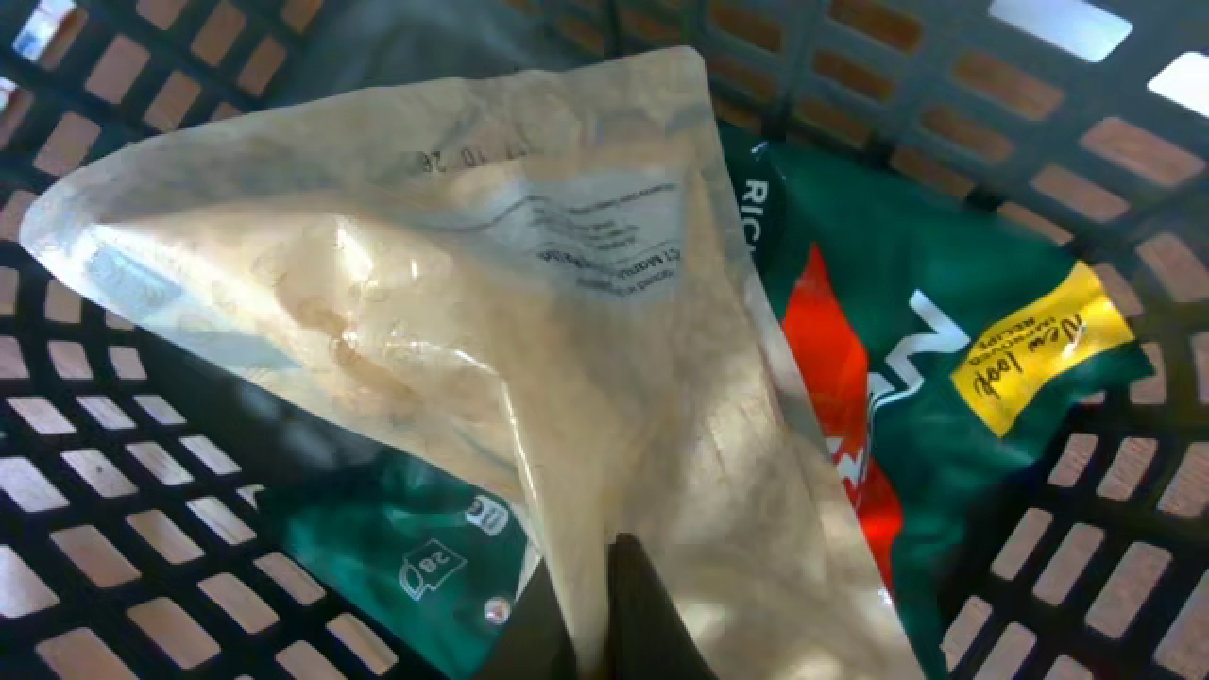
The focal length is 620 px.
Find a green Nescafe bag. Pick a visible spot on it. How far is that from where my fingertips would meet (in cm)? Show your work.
Where the fingertips would meet: at (597, 563), depth ≈ 9.5 cm
Green Nescafe bag: at (954, 329), depth ≈ 17.9 cm
Forward = object depth − fingertip depth = 17.9 − 9.5 = 8.4 cm
Right of the fingertips ≈ 10.5 cm
Down from the fingertips ≈ -3.7 cm
Straight-line distance = √(forward² + right² + down²) = √(8.4² + 10.5² + (-3.7)²) = 13.9 cm
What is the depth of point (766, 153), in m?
0.20
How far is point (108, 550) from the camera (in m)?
0.19
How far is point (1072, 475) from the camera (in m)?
0.19
